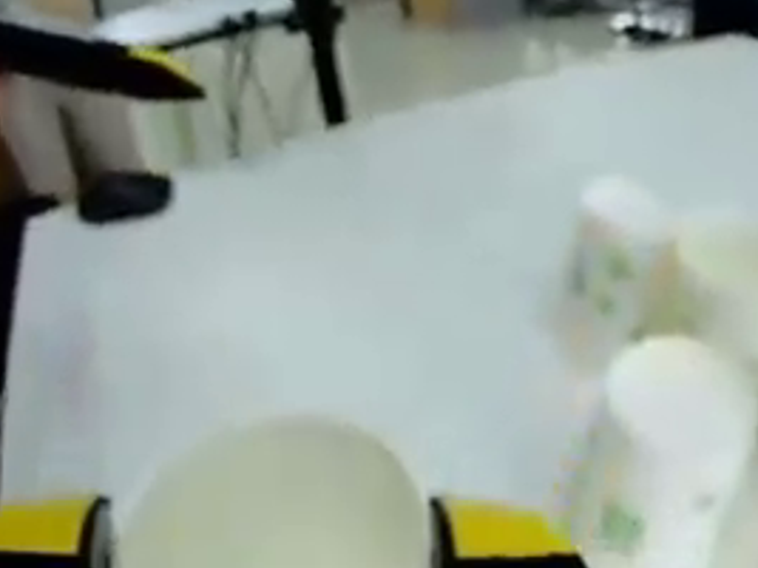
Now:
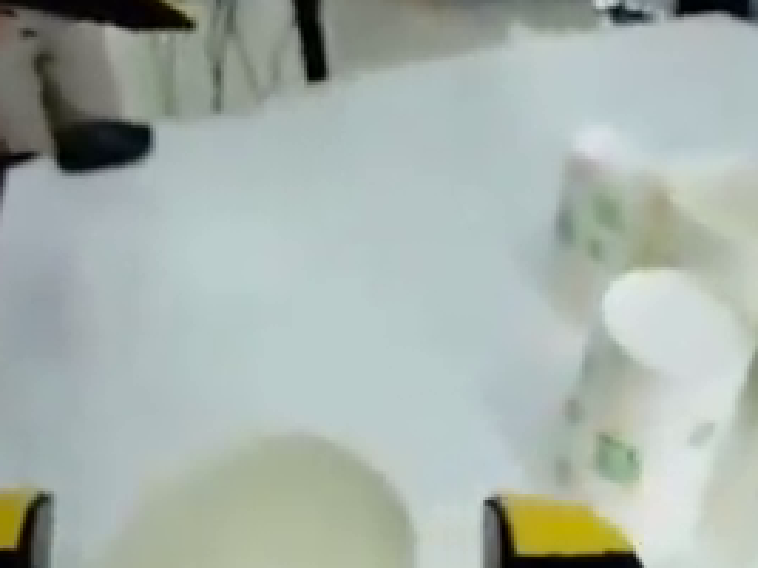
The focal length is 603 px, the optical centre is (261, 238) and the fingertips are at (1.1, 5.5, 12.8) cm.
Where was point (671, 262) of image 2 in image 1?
[680, 325]
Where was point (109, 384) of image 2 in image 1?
[130, 442]
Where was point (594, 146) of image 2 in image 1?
[605, 196]
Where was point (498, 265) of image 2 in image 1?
[508, 315]
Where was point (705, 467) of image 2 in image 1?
[710, 531]
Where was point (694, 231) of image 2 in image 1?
[704, 288]
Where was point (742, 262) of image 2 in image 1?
[752, 318]
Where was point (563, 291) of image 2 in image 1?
[573, 339]
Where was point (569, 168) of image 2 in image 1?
[580, 225]
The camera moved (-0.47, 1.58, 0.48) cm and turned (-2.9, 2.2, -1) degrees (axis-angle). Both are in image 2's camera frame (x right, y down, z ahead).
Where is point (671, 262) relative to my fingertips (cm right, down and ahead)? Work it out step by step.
In image 1: (680, 325)
Lens distortion: too large to triangulate
Depth by eye: about 21.1 cm
Right of the camera: about 17.3 cm
Down from the camera: about 1.0 cm
From the fingertips = (right, down, depth) - fingertips = (17.3, 1.0, 21.1) - (1.1, 5.5, 12.8) = (16.2, -4.5, 8.3) cm
If I closed now, would that point be between the fingertips? no
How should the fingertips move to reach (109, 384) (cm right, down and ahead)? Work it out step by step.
In image 1: (130, 442)
Lens distortion: too large to triangulate
Depth by eye: about 28.8 cm
Right of the camera: about -7.6 cm
Down from the camera: about 7.3 cm
From the fingertips = (right, down, depth) - fingertips = (-7.6, 7.3, 28.8) - (1.1, 5.5, 12.8) = (-8.7, 1.8, 16.0) cm
If I closed now, would that point be between the fingertips? no
